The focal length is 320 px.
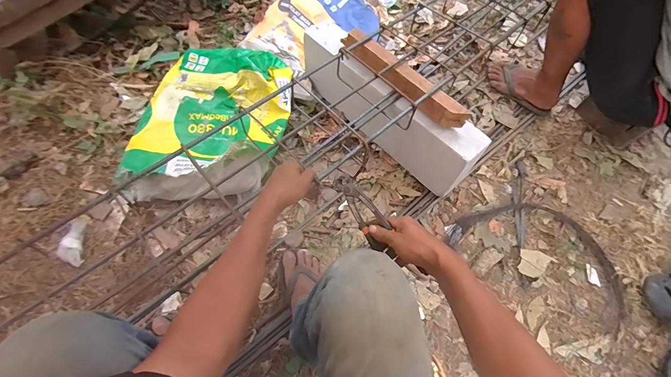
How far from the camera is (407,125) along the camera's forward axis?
30.61 inches

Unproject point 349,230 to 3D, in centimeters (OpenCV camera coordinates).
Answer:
(3.7, 11.1, 85.5)

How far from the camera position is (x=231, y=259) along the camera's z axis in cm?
42.8

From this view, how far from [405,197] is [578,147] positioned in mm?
588

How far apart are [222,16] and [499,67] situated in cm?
96.6

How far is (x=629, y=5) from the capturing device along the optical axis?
0.715 metres

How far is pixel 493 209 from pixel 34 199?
122.2cm

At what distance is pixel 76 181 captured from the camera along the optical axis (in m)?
0.860

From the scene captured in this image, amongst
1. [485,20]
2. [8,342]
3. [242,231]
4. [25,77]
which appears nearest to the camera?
[8,342]

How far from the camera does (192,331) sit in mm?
367

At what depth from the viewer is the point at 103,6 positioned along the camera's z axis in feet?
3.344

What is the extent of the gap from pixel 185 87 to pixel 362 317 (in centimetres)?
87.0

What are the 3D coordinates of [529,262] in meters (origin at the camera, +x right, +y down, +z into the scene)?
(0.506, 0.193, 0.843)

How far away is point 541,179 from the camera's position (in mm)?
958

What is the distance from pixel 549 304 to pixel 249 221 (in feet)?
2.522

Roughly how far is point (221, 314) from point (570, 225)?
932 millimetres

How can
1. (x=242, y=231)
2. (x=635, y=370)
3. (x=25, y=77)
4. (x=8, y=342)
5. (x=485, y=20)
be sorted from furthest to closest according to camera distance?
(x=485, y=20) > (x=25, y=77) > (x=635, y=370) > (x=242, y=231) > (x=8, y=342)

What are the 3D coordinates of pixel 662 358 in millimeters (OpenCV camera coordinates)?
(768, 400, 761)

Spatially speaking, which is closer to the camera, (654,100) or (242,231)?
(242,231)

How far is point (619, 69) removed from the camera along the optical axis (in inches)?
32.43

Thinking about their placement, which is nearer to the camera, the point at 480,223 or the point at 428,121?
the point at 428,121

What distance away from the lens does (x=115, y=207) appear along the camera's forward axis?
2.790 feet

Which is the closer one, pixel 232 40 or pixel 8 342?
pixel 8 342
